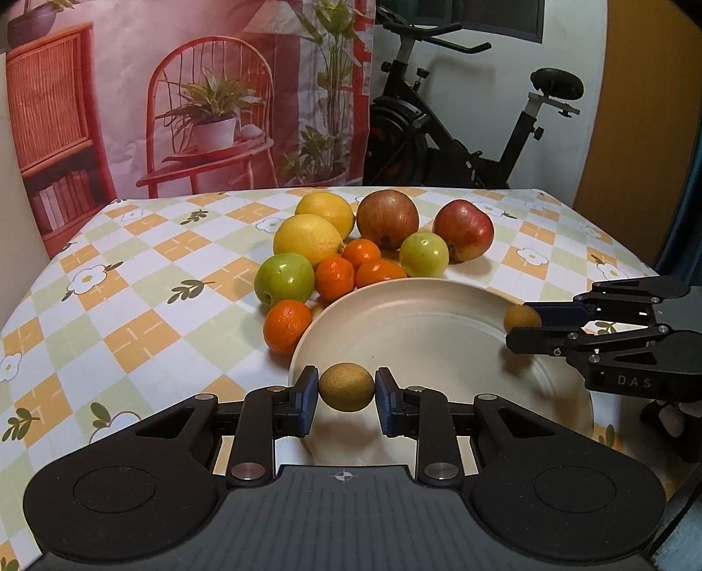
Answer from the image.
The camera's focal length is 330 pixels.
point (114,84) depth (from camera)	48.1 centimeters
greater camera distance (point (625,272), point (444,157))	point (444,157)
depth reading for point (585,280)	32.6 centimeters
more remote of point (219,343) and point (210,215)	point (210,215)
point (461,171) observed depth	115.7 centimeters
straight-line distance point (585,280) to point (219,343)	40.7 centimeters
